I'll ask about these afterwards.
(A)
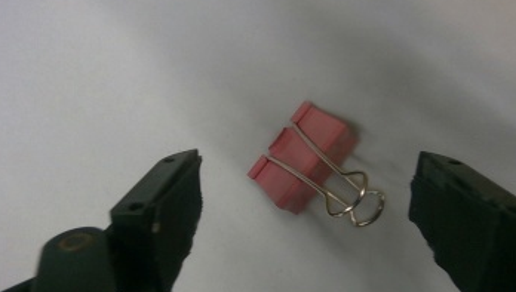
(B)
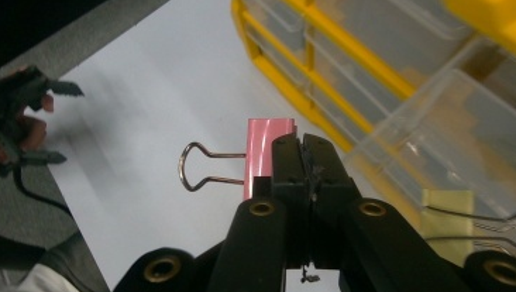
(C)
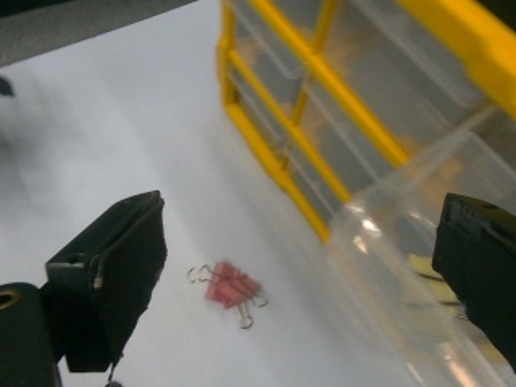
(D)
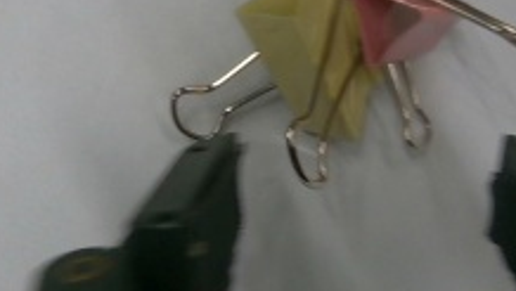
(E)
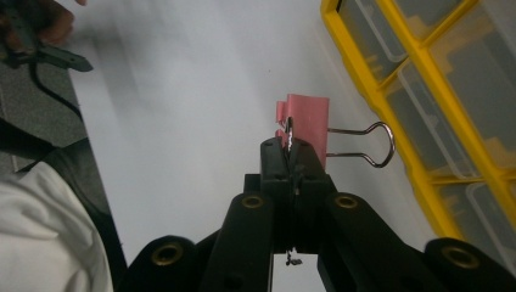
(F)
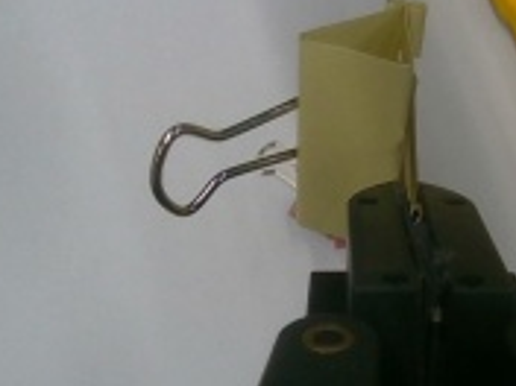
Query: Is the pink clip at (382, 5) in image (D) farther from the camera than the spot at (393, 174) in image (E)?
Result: nope
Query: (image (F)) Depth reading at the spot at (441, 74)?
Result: 0.339 m
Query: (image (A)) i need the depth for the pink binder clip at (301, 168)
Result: 0.138 m
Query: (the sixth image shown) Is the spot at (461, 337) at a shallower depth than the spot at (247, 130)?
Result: yep
